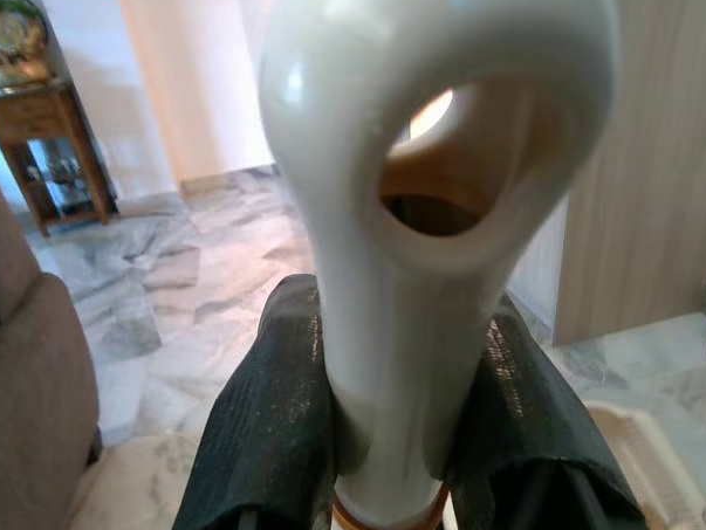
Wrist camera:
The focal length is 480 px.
Q: So how far away from us is the point at (54, 442) in this picture? Answer in cm. A rough figure will do. Tell me briefly.
A: Looks like 86 cm.
Q: Say which is more distant from the camera: the point at (674, 142) or the point at (549, 93). Tell me briefly.
A: the point at (674, 142)
Q: Distance to the point at (680, 155) exceeds distance to the point at (6, 247) by how much? Answer in cm. A rough figure will do. Answer in a sentence.
A: The point at (680, 155) is farther by 15 cm.
